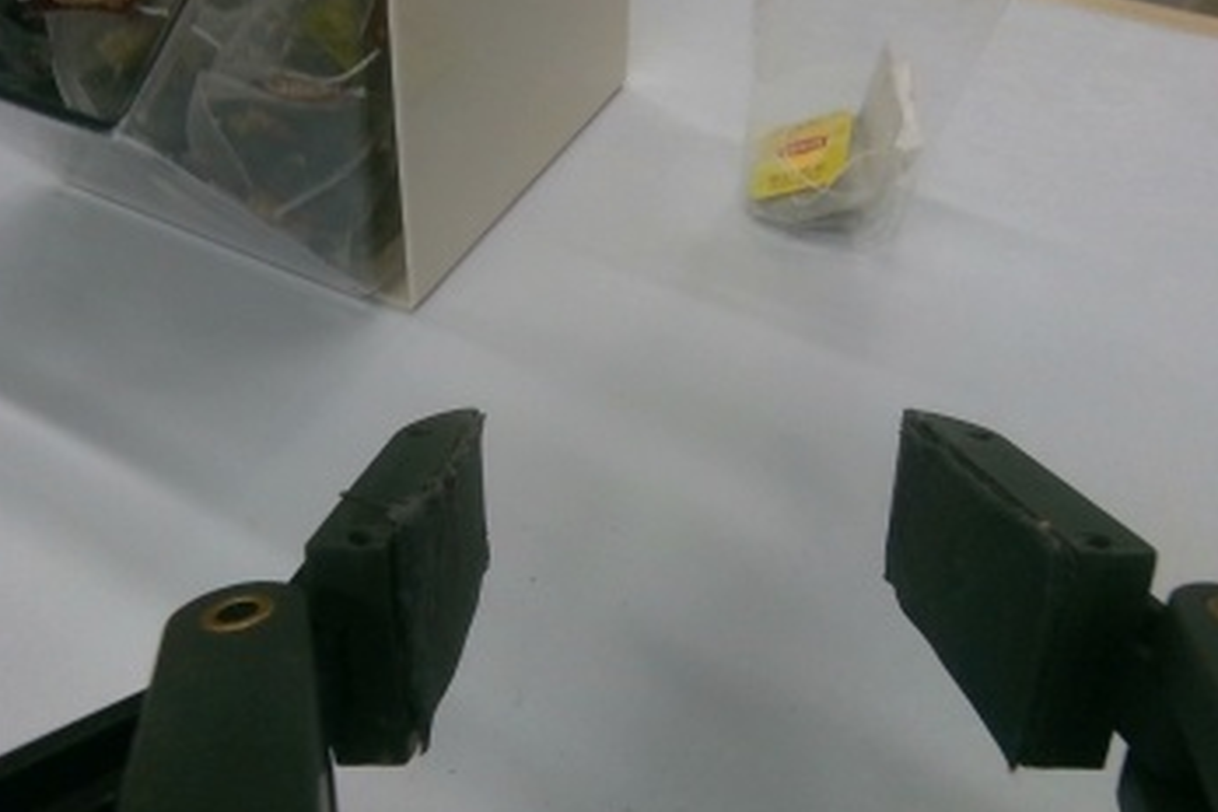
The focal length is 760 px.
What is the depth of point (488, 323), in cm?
19.3
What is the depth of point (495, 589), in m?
0.151
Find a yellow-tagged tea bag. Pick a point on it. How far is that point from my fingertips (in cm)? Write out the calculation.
Where the fingertips would meet: pixel (678, 453), depth ≈ 11.2 cm
Yellow-tagged tea bag: pixel (831, 155), depth ≈ 19.1 cm
Forward = object depth - fingertip depth = 19.1 - 11.2 = 7.9 cm
Right of the fingertips ≈ 4.5 cm
Down from the fingertips ≈ -7.0 cm
Total distance = sqrt(forward^2 + right^2 + down^2) = sqrt(7.9^2 + 4.5^2 + (-7.0)^2) = 11.5 cm
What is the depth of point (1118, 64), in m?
0.280
